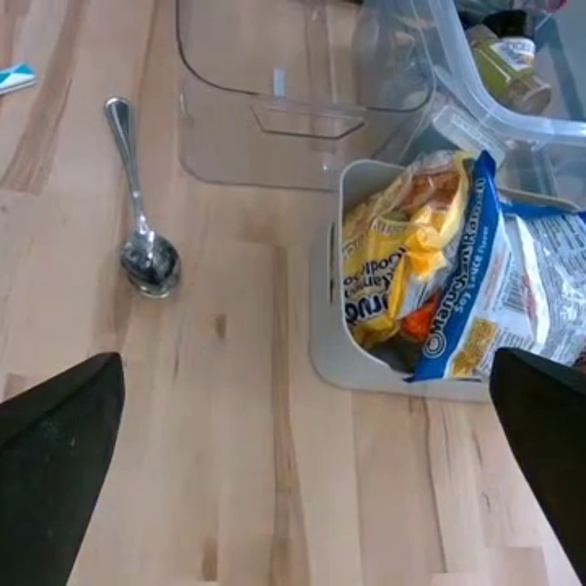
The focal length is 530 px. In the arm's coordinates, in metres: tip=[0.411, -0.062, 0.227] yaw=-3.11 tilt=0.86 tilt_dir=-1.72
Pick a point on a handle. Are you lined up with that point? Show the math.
Handle: at (15, 78)
Where the gripper would land if lowered straight down: (205, 501)
Error right in the picture ≈ -0.164 m
Error up in the picture ≈ 0.287 m
Picture right, in the arm's axes = (cos(yaw), sin(yaw)) = (cos(-3.11), sin(-3.11)) = (-1.000, -0.032)
Picture up, in the arm's axes = (-sin(yaw), cos(yaw)) = (0.032, -1.000)
Move = error right × picture right + error up × picture up = -0.164 × (-1.000, -0.032) + 0.287 × (0.032, -1.000) = (0.173, -0.282) m
New position = tip + move = (0.411, -0.062) + (0.173, -0.282) = (0.584, -0.344) m
Length of the move = √(0.173² + (-0.282)²) = 0.331 m
Lined up (within 0.02 m)? 0.331 ≥ 0.02, so no
